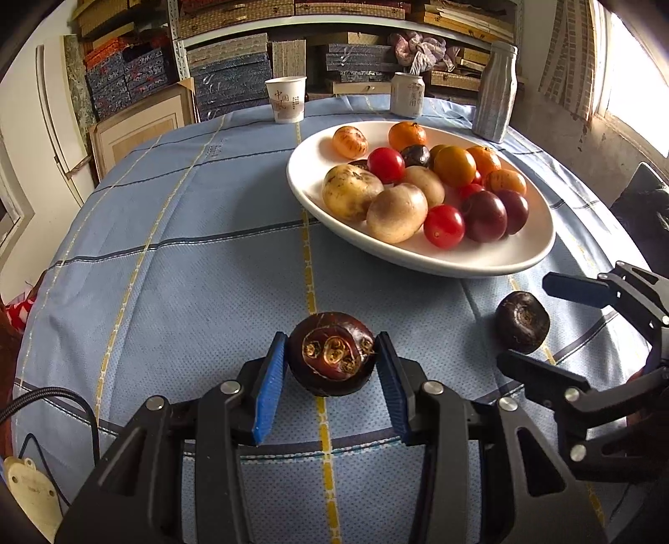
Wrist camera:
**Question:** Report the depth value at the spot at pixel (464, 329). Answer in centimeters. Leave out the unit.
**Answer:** 14.4

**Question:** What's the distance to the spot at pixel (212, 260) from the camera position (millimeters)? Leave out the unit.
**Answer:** 186

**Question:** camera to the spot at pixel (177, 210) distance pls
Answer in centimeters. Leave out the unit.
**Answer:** 23.3

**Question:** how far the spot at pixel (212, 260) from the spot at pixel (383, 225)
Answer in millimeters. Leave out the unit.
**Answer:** 130

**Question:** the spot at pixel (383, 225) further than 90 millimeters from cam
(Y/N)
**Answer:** Y

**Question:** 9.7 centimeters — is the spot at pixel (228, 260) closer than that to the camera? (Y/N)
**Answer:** N

